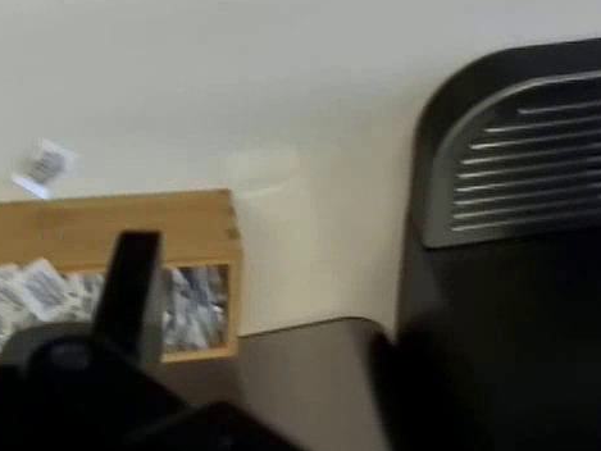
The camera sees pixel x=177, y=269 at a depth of 54.1 centimeters.
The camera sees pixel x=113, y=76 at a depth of 52.0 centimeters.
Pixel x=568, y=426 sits 50.6 centimeters from the camera.
